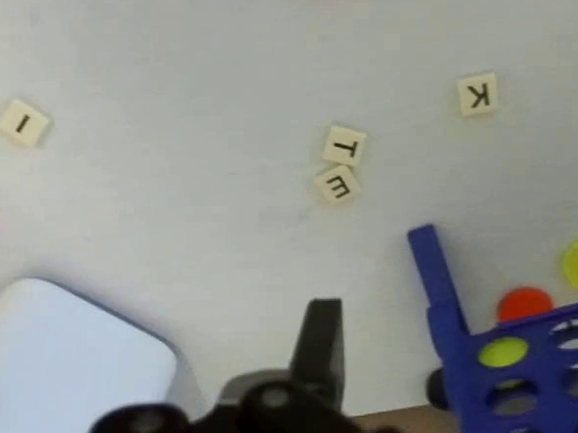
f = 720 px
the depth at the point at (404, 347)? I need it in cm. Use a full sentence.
Relative to the camera, the point at (404, 347) sits at a depth of 43.3cm.

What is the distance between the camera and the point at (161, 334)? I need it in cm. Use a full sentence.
Along the camera's viewing axis, the point at (161, 334) is 44.9cm out.

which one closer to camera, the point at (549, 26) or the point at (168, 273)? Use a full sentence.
Comparing the point at (549, 26) and the point at (168, 273), the smaller distance from the camera belongs to the point at (549, 26).

